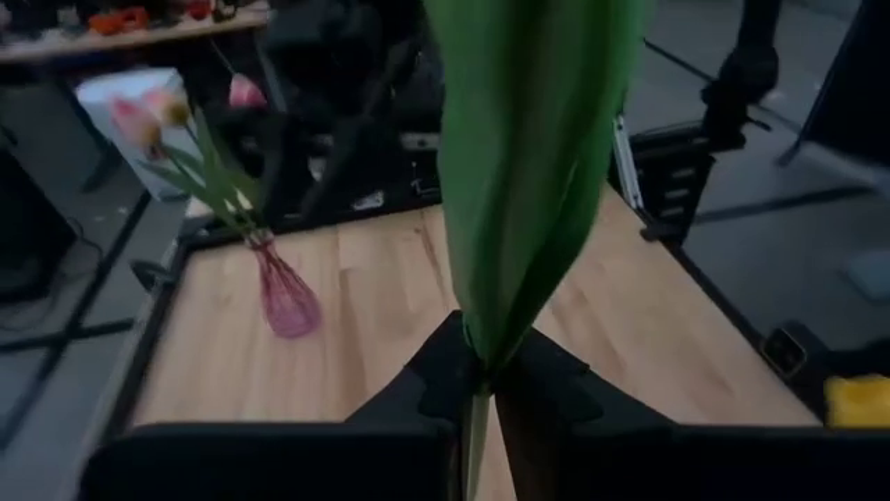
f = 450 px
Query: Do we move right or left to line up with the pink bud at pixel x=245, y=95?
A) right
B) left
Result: B
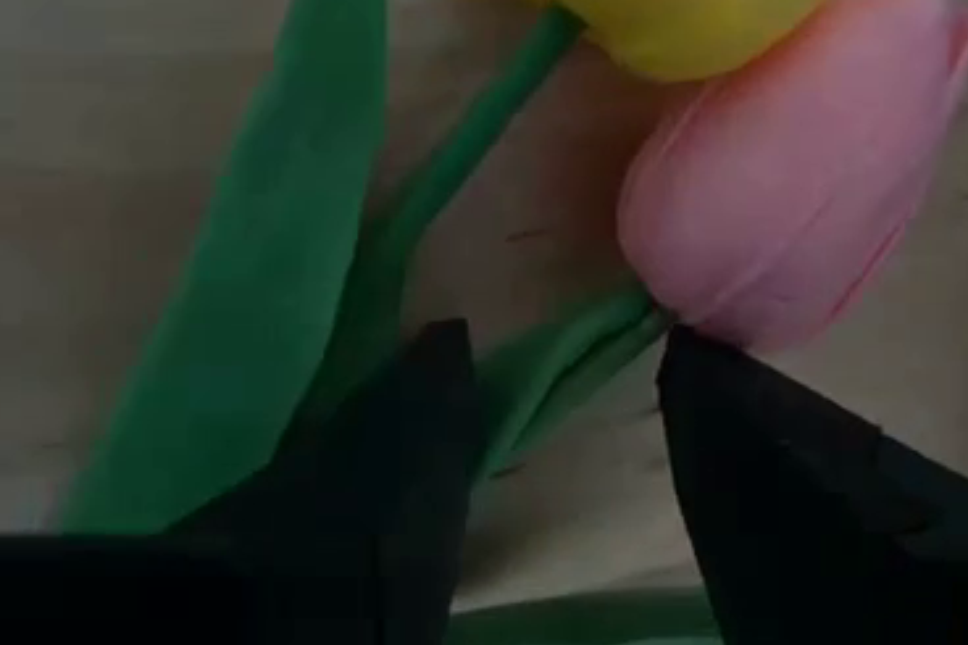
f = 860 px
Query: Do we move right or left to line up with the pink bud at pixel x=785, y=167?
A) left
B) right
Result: B
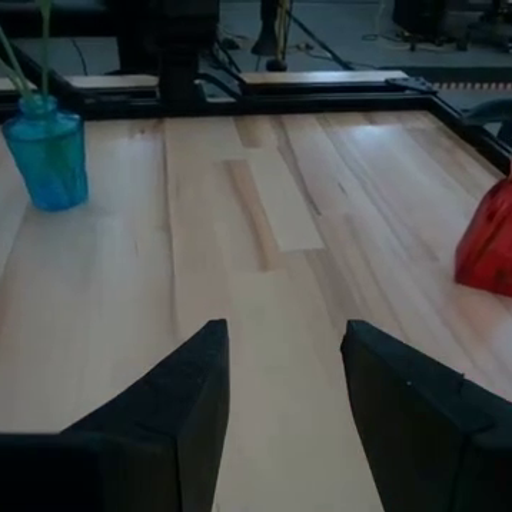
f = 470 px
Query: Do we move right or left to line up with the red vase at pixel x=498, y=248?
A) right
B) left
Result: A
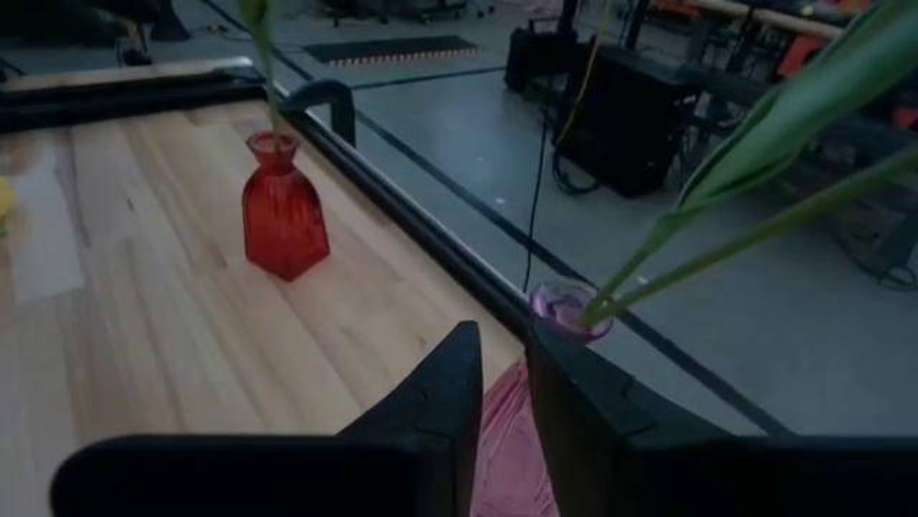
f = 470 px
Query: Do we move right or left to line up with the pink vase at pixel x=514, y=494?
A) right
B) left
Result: A
